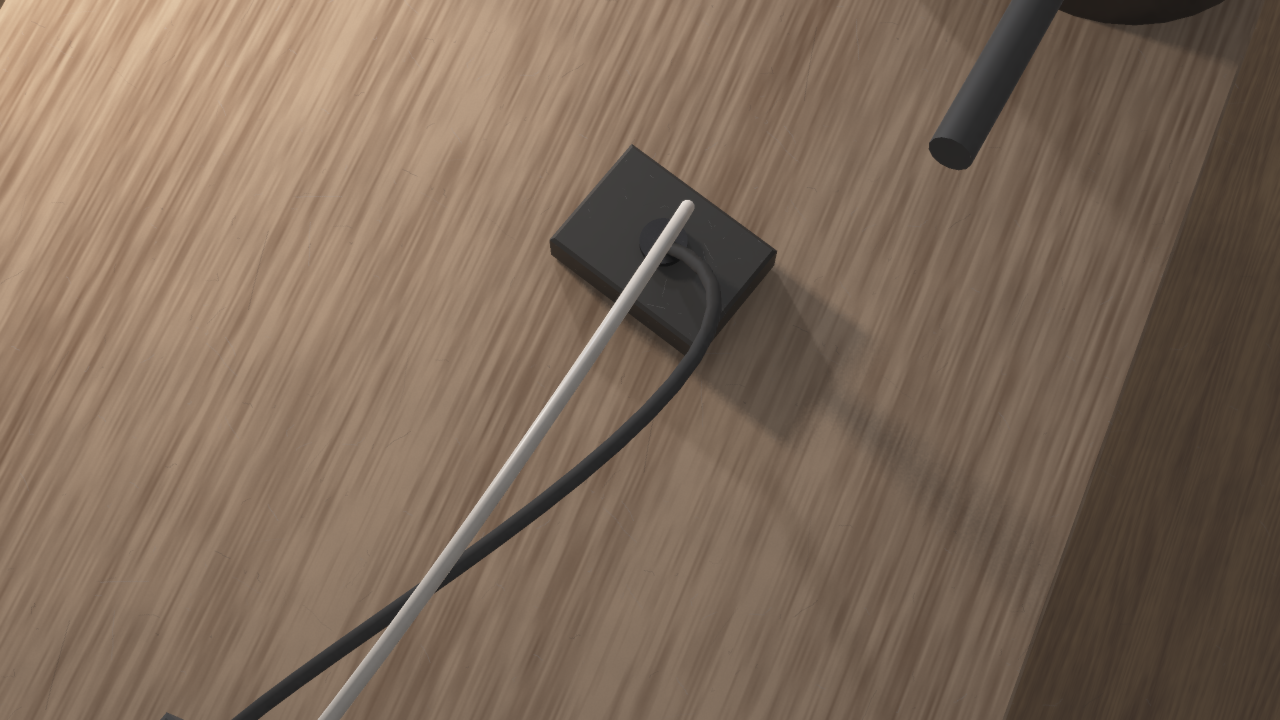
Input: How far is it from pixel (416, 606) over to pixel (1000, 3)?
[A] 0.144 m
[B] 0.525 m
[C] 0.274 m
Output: [B] 0.525 m
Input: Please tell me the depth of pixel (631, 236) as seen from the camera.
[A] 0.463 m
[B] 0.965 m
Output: [B] 0.965 m
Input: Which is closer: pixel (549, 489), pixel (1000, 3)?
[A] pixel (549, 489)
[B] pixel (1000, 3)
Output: [A] pixel (549, 489)
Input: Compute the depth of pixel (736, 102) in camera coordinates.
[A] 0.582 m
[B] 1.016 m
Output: [B] 1.016 m
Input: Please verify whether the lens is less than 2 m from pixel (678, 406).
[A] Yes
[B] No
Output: [A] Yes
